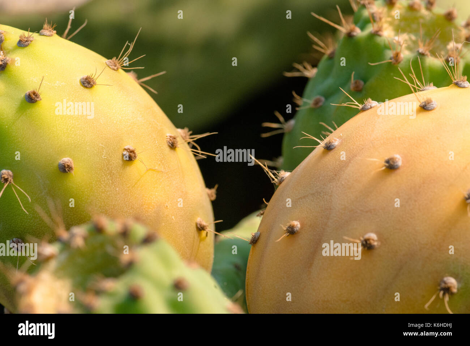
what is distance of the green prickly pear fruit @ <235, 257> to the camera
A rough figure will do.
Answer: 18 centimetres
